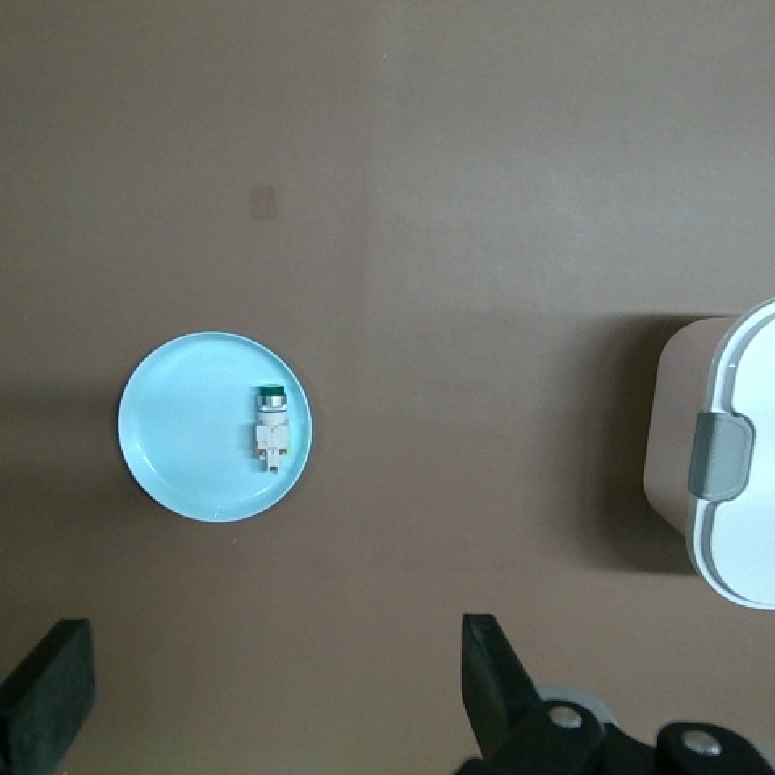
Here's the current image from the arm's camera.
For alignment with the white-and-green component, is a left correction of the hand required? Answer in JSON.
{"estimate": true}
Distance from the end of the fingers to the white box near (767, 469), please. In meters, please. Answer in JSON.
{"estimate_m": 0.444}
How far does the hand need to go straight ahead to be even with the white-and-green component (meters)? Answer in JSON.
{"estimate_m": 0.417}
